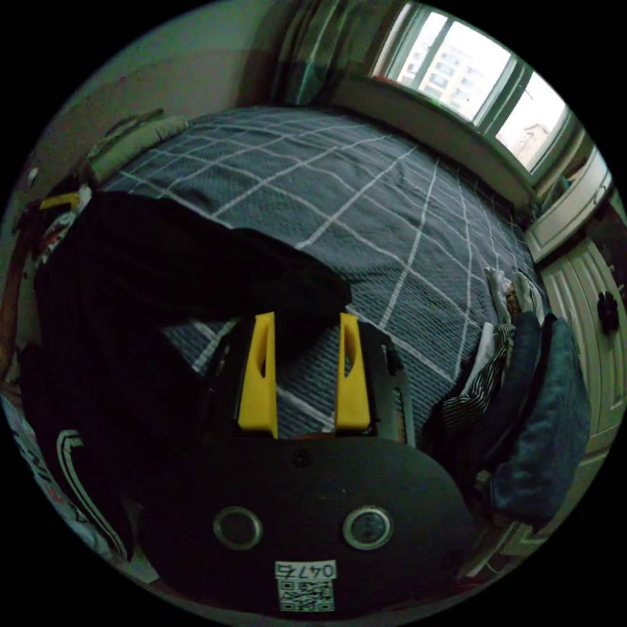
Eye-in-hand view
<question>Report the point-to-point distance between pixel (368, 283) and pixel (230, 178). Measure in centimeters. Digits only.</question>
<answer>43.1</answer>
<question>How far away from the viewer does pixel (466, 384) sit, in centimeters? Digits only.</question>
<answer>25.1</answer>
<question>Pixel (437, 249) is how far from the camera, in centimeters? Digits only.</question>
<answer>42.1</answer>
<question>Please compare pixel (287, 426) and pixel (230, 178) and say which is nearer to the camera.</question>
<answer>pixel (287, 426)</answer>
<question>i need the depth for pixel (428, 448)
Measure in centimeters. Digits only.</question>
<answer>24.1</answer>
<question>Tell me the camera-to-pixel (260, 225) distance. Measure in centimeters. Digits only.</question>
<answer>32.7</answer>
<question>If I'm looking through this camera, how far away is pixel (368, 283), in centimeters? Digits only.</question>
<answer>33.0</answer>
